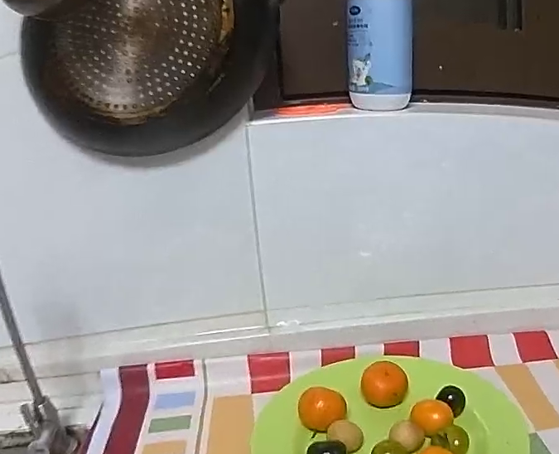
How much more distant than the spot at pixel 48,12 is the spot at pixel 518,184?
113 millimeters
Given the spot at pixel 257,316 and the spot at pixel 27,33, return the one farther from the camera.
The spot at pixel 257,316
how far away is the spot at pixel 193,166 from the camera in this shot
457 millimeters
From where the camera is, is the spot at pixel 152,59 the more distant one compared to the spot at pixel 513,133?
No
